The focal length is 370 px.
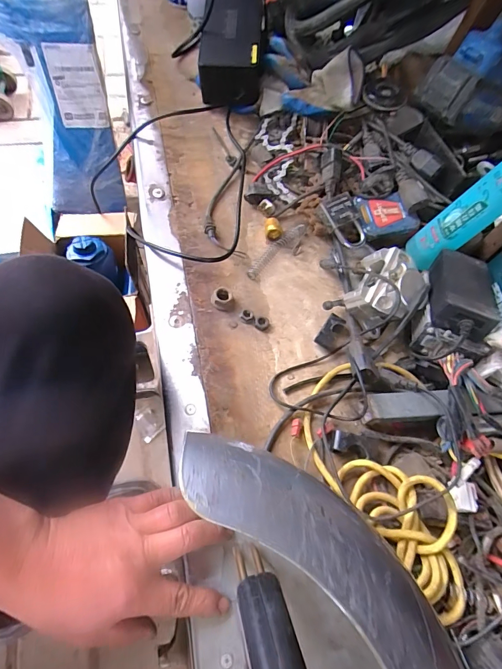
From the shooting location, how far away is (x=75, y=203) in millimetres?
765

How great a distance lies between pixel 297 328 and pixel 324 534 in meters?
0.240

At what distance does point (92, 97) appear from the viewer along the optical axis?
23.21 inches

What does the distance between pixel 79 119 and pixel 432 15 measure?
0.546 metres

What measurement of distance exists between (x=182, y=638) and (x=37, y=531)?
16.3 centimetres

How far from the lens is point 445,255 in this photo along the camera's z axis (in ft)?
1.373

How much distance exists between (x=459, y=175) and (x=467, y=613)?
485mm

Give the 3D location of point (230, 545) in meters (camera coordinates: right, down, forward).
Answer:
(-0.017, 0.177, 0.309)

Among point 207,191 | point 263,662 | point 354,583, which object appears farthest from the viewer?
point 207,191

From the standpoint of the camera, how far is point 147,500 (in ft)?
0.996

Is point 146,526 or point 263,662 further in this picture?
point 146,526

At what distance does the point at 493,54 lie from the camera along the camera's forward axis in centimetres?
42.2

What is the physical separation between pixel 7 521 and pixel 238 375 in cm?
22.2

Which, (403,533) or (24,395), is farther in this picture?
(403,533)

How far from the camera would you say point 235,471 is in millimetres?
240

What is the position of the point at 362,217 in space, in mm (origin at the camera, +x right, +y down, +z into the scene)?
(144, -152, 479)

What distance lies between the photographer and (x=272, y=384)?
0.390 meters

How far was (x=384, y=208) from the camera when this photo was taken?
0.494m

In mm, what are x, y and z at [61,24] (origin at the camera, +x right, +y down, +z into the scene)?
(-257, -420, 500)

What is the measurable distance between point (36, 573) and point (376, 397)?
311 millimetres

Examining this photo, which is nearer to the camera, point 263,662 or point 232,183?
point 263,662

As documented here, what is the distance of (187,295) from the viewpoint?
424mm

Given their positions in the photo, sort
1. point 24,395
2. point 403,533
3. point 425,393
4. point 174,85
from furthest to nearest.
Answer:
point 174,85
point 425,393
point 403,533
point 24,395
